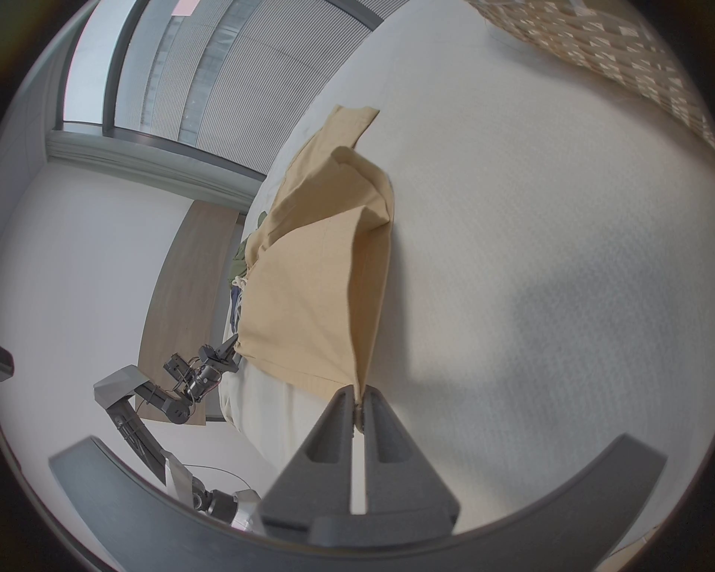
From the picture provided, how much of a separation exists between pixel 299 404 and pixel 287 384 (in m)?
0.038

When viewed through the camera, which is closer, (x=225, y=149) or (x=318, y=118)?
(x=318, y=118)

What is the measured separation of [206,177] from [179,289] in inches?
34.12

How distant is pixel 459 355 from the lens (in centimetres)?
7.9

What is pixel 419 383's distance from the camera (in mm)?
91

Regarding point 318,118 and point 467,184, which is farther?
point 318,118

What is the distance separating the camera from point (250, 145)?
1188 mm

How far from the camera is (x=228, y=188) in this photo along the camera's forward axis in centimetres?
122.4

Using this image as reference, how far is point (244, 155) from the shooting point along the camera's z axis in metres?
1.247

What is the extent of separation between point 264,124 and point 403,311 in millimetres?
1702

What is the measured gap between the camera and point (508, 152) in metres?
0.071

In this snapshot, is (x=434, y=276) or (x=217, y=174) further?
(x=217, y=174)

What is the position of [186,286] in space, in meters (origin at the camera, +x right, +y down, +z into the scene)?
(-1.027, -0.006, 0.933)

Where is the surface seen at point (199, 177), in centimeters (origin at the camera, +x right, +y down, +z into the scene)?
(-117.9, -82.6, 107.4)

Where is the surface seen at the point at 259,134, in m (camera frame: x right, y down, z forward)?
(-0.735, -1.156, 1.131)

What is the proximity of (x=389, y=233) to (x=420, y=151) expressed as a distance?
0.070m

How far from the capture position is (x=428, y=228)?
0.106 metres

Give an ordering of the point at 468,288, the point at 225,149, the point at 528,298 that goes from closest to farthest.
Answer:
the point at 528,298
the point at 468,288
the point at 225,149

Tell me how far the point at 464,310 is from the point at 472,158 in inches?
3.38

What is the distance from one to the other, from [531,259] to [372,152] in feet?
0.578

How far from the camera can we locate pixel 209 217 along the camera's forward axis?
119.2 centimetres

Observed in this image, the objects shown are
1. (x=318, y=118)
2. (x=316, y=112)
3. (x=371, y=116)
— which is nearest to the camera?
(x=371, y=116)

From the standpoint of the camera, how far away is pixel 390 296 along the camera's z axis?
11.8cm
